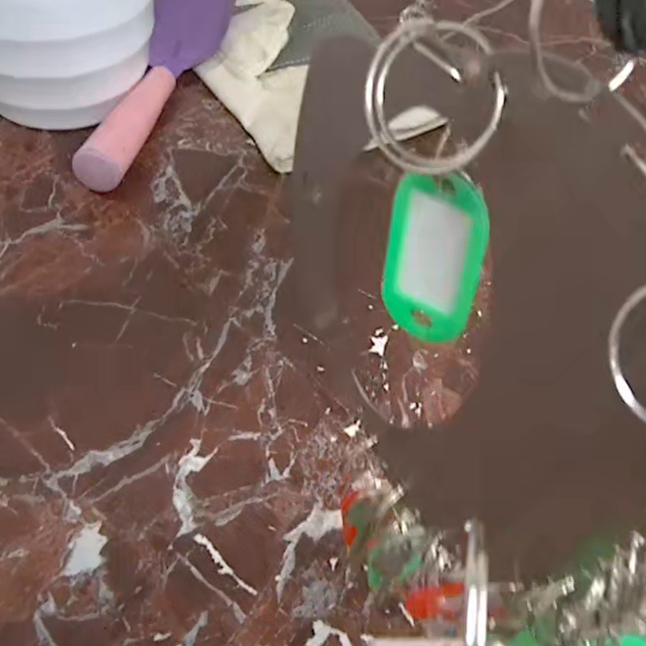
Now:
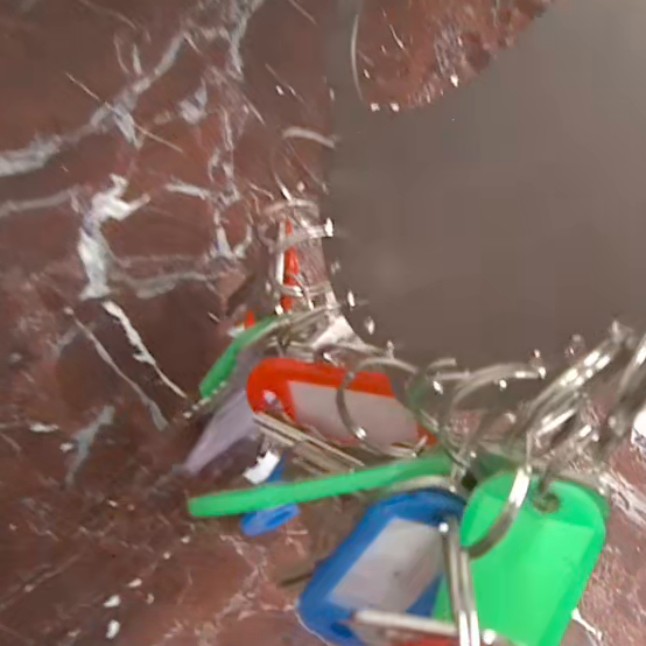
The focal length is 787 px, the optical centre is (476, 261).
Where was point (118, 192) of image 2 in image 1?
[196, 451]
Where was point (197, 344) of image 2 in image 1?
[262, 551]
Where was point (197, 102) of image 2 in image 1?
[245, 367]
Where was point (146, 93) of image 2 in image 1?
[208, 372]
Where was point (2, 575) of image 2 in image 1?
out of view
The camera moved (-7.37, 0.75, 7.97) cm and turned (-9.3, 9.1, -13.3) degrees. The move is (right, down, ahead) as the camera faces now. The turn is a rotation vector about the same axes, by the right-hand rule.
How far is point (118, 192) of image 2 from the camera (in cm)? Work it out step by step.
Match in image 1: (196, 451)
Lens distortion: small, but non-square pixels can throw off triangulation
Depth by eye: about 25.6 cm
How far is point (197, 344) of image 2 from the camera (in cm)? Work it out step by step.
Match in image 1: (262, 551)
Lens distortion: small, but non-square pixels can throw off triangulation
Depth by eye: about 24.3 cm
